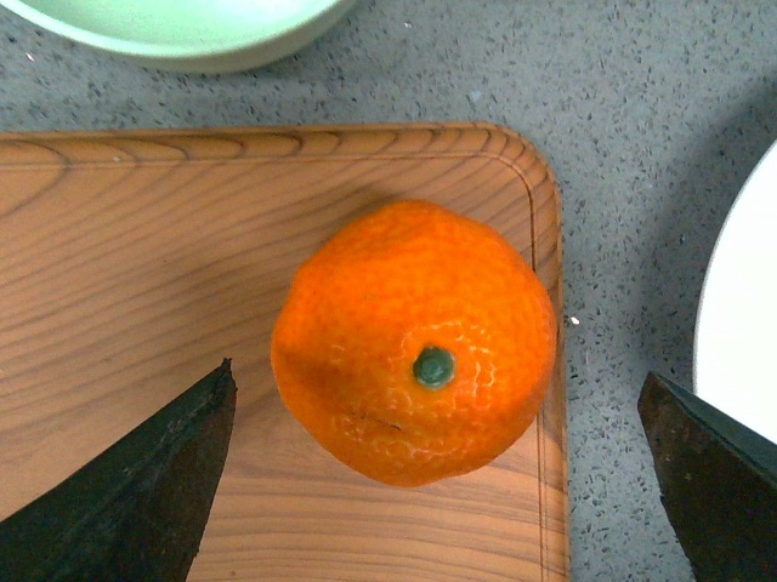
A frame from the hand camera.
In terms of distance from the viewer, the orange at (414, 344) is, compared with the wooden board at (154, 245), closer.
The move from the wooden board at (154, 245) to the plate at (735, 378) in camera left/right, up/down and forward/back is 19.7 cm right, 4.5 cm down and 0.3 cm forward.
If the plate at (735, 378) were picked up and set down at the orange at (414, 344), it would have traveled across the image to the left.
